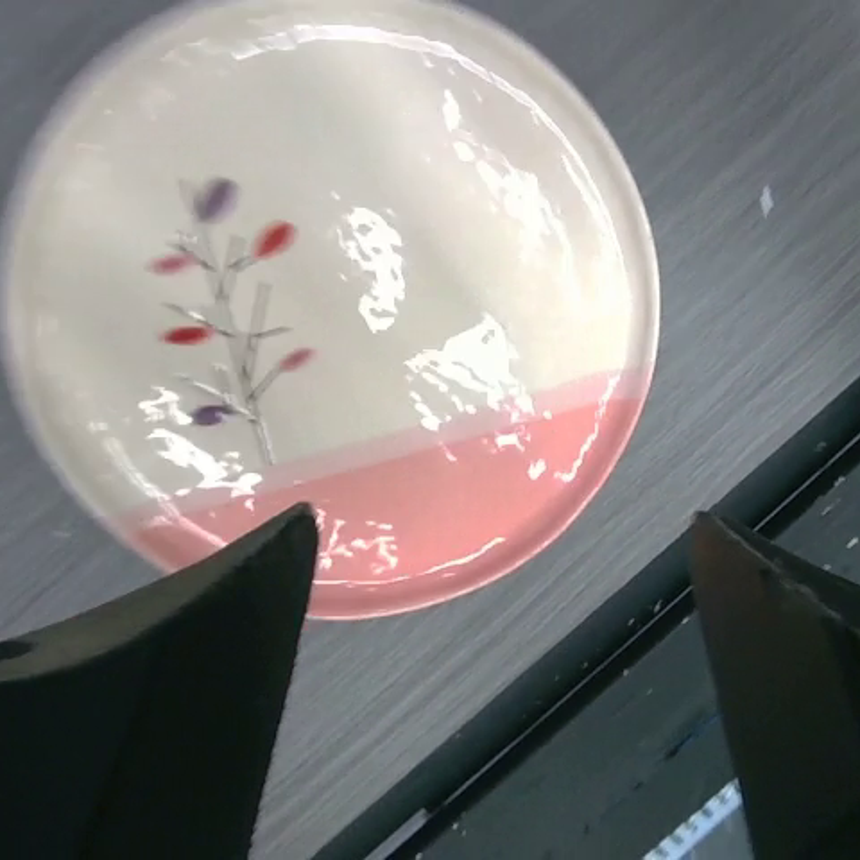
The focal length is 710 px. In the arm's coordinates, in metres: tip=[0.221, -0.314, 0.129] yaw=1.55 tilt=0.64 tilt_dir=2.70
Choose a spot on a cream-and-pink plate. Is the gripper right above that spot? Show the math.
Cream-and-pink plate: pixel (326, 260)
Spot straight below the gripper: (417, 392)
Gap right in the image ≈ -0.028 m
Gap up in the image ≈ 0.046 m
Image right, in the arm's axes = (cos(yaw), sin(yaw)) = (cos(1.55), sin(1.55)) = (0.021, 1.000)
Image up, in the arm's axes = (-sin(yaw), cos(yaw)) = (-1.000, 0.021)
Move = gap right × image right + gap up × image up = -0.028 × (0.021, 1.000) + 0.046 × (-1.000, 0.021) = (-0.047, -0.027) m
New position = tip + move = (0.221, -0.314) + (-0.047, -0.027) = (0.174, -0.341) m
Distance to move = √((-0.047)² + (-0.027)²) = 0.054 m
Lined up (within 0.02 m)? 0.054 ≥ 0.02, so no
